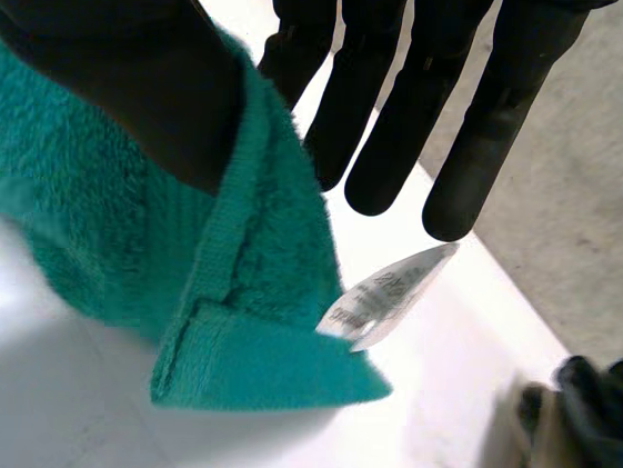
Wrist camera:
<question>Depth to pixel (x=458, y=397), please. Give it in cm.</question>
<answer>Somewhere near 36.0 cm.</answer>
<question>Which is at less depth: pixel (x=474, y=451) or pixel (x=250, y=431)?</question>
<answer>Looks like pixel (x=250, y=431).</answer>
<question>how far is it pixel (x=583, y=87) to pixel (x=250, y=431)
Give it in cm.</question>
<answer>Estimated: 54.8 cm.</answer>
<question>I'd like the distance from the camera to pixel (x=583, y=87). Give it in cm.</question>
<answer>52.4 cm from the camera.</answer>
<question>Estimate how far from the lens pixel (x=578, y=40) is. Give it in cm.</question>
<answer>Looks like 51.5 cm.</answer>
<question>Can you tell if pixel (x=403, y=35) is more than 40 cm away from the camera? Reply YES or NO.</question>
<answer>YES</answer>
